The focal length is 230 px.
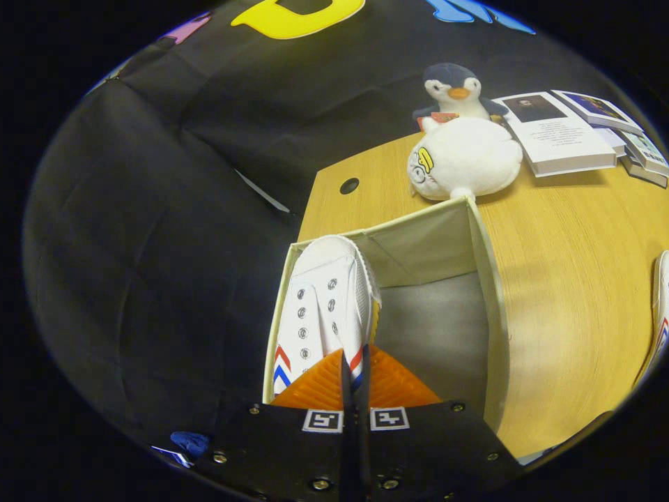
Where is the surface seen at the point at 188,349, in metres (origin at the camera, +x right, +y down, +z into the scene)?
(-0.485, 0.354, 0.564)

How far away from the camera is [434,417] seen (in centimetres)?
5.4

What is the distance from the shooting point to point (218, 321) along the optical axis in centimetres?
68.5

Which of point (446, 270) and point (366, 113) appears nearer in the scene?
point (446, 270)

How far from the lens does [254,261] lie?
85.1cm

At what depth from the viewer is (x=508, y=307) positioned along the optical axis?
22.4cm

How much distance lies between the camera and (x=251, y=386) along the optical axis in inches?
26.82

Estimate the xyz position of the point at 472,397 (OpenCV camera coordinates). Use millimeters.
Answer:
(174, 217, 194)

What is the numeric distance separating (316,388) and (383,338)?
262 mm

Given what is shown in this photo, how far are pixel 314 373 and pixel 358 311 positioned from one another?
5.2cm

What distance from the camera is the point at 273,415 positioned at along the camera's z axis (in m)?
0.06

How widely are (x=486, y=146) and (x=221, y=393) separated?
1028 millimetres

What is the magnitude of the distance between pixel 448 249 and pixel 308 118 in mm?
614

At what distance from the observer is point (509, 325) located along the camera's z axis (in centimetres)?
21.3

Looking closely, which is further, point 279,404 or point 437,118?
point 437,118

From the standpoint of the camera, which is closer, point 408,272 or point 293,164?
point 408,272

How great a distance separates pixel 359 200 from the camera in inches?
20.47
